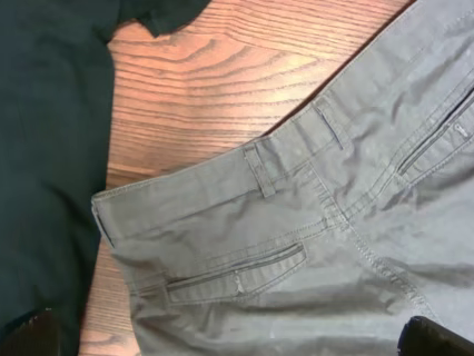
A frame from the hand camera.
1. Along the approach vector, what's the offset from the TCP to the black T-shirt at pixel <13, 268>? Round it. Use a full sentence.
The approach depth from the fingertips to the black T-shirt at pixel <13, 268> is about 19 centimeters.
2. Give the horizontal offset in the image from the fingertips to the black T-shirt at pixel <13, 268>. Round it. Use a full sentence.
The lateral move that lines the hand up with the black T-shirt at pixel <13, 268> is 19 centimeters to the left.
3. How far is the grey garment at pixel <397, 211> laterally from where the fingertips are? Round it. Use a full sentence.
The TCP must translate sideways to align with the grey garment at pixel <397, 211>, by 15 centimeters to the right.
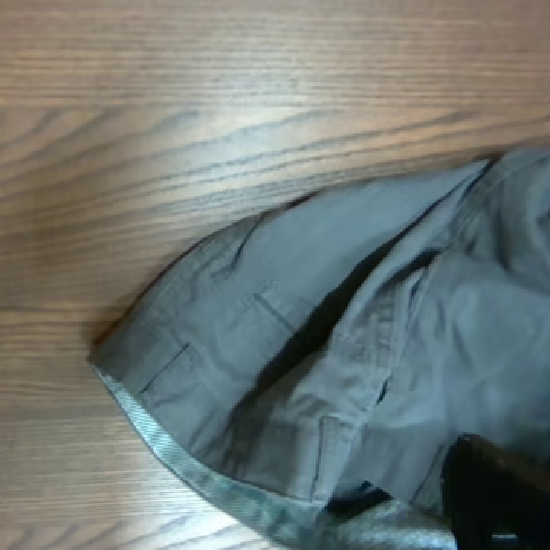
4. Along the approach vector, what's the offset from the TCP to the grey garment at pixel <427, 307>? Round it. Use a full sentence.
The approach depth from the fingertips to the grey garment at pixel <427, 307> is about 21 centimeters.
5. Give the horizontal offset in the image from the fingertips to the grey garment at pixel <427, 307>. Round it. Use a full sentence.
The lateral move that lines the hand up with the grey garment at pixel <427, 307> is 14 centimeters to the right.
